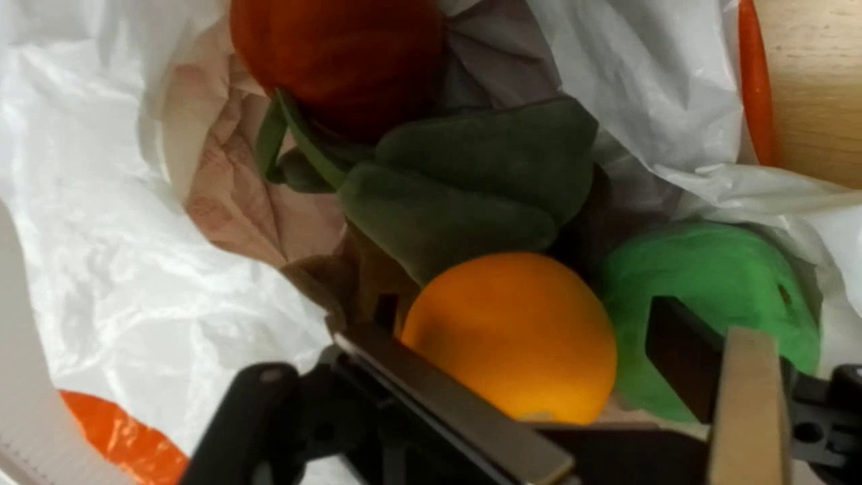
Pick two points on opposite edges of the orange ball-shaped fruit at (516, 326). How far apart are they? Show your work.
Actual span ≈ 6.1 cm
Edge pixels: (440, 275), (611, 391)
Apparent span = √((611 - 440)² + (391 - 275)²) = 207 px
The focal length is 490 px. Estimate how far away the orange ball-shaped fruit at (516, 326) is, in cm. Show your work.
Distance = focal length × actual span / apparent span = 490 × 6.1 / 207 = 14.4 cm
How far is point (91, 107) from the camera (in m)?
0.121
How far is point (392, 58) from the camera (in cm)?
16.2
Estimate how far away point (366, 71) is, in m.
0.161
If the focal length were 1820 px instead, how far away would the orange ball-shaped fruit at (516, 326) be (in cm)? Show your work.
Distance = focal length × actual span / apparent span = 1820 × 6.1 / 207 = 53.6 cm
